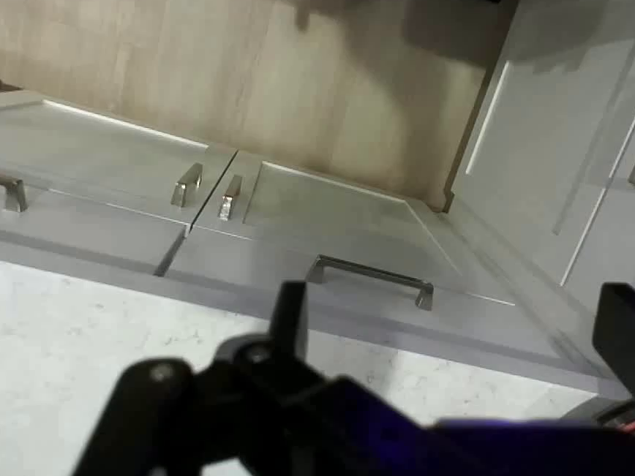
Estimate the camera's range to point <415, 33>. 1.3 metres
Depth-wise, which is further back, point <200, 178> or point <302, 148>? point <302, 148>
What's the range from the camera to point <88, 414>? 0.5 metres
